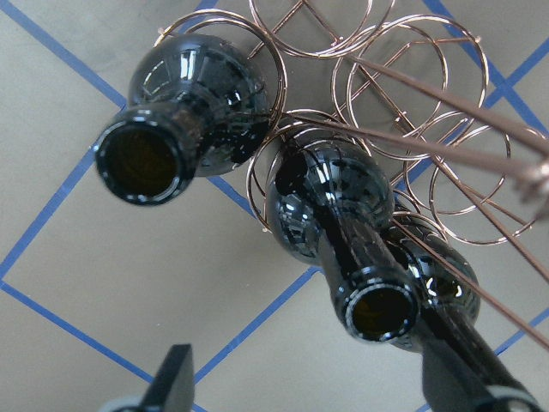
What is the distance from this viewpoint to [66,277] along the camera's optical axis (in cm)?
41.1

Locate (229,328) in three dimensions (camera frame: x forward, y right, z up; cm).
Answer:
(43.7, -5.5, -13.7)

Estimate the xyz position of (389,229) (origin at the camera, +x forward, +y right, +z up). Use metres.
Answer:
(0.264, 0.073, -0.017)

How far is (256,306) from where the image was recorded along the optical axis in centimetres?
42.7

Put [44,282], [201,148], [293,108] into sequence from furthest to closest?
[44,282], [293,108], [201,148]

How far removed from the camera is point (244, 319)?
433mm

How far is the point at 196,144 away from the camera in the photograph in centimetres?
12.4

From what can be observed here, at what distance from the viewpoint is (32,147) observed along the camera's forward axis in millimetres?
362

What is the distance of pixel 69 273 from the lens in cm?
40.9

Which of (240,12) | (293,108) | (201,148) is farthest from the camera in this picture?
(293,108)

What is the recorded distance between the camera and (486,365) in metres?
0.164

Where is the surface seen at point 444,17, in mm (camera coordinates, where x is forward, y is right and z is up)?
(330, 138, 155)

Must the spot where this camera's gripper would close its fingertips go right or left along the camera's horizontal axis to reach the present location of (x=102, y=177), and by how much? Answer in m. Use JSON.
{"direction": "left", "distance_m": 0.063}

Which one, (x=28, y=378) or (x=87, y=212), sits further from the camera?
(x=28, y=378)

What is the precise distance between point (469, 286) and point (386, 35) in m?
0.219

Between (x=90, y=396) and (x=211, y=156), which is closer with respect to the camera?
(x=211, y=156)

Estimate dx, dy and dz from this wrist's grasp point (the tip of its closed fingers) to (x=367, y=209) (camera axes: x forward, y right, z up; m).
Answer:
(0.036, 0.033, 0.057)

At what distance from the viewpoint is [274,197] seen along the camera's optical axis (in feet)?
0.730

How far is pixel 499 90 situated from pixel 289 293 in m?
0.279

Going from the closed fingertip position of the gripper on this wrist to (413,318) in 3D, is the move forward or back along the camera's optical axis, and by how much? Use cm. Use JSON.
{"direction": "back", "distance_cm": 2.4}

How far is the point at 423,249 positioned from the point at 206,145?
154 millimetres

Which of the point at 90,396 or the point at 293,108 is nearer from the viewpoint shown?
the point at 293,108

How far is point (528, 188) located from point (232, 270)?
0.996ft

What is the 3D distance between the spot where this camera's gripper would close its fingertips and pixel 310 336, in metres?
0.297

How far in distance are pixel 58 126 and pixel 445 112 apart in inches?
13.74

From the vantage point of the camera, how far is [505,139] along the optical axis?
36.5 cm

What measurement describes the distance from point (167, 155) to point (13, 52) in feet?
1.023
